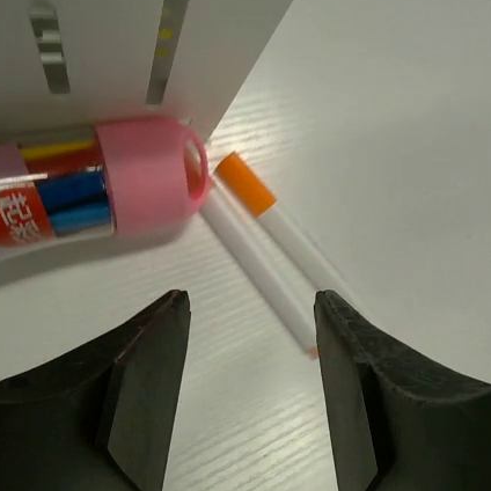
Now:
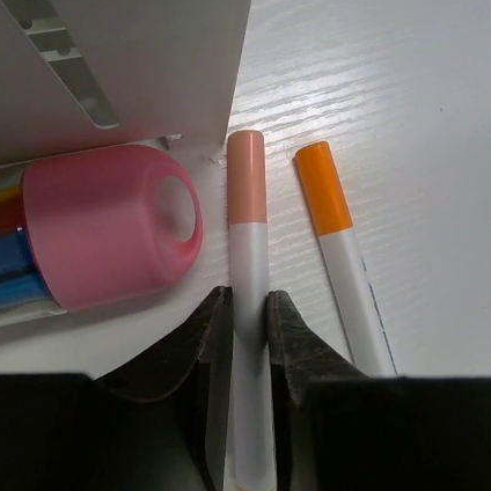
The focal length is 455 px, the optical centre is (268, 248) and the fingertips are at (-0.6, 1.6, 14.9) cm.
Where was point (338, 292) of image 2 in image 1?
[285, 242]
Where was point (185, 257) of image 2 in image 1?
[195, 201]
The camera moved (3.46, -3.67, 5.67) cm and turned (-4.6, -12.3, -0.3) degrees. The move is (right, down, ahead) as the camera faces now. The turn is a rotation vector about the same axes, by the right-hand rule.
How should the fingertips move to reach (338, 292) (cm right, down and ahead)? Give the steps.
In image 1: (285, 242)
Lens distortion: small
Corrected for the turn = (285, 242) rotated by (4.6, 12.3, 0.3) degrees = (386, 205)
Shift in y = 205 - 292 = -87 px
Pixels from centre = 205 - 248 = -43 px
Depth = (focal length · move down - pixels from centre · move ahead) / shift = (455 · (-3.67) - (-43) · 5.67) / (-87) = (-1669.85 - (-243.81)) / (-87) = -1426.04 / (-87) = 16.4 cm
Right of the camera = (x - centre x) · depth / focal length = (338 - 268) · 16.4 / 455 = 2.5 cm
Down from the camera = (y - centre y) · depth / focal length = (292 - 248) · 16.4 / 455 = 1.6 cm
From the fingertips = (right, down, depth) - fingertips = (2.5, 1.6, 16.4) - (-0.6, 1.6, 14.9) = (3.1, 0.0, 1.5) cm
Between the fingers? maybe
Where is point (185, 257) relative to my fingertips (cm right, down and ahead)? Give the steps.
In image 1: (195, 201)
Lens distortion: small
Corrected for the turn = (195, 201) rotated by (4.6, 12.3, 0.3) degrees = (293, 164)
Shift in x = 293 - 185 = 108 px
Pixels from centre = 293 - 268 = 25 px
Depth = (focal length · move right - pixels from centre · move ahead) / shift = (455 · 3.46 - 25 · 5.67) / 108 = (1574.3 - 141.75) / 108 = 1432.55 / 108 = 13.3 cm
Right of the camera = (x - centre x) · depth / focal length = (185 - 268) · 13.3 / 455 = -2.4 cm
Down from the camera = (y - centre y) · depth / focal length = (257 - 248) · 13.3 / 455 = 0.3 cm
From the fingertips = (right, down, depth) - fingertips = (-2.4, 0.3, 13.3) - (-0.6, 1.6, 14.9) = (-1.8, -1.3, -1.6) cm
Between the fingers? no
